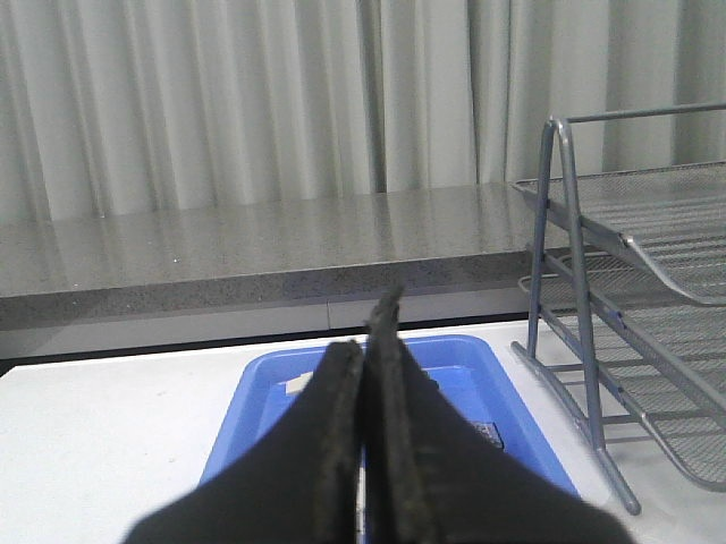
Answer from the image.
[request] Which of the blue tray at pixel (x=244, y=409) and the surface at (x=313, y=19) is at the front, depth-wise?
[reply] blue tray at pixel (x=244, y=409)
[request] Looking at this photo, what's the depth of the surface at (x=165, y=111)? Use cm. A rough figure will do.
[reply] 121
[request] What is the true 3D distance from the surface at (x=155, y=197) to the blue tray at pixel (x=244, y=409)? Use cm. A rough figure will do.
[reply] 90
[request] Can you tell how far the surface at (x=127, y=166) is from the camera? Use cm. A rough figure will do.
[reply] 125
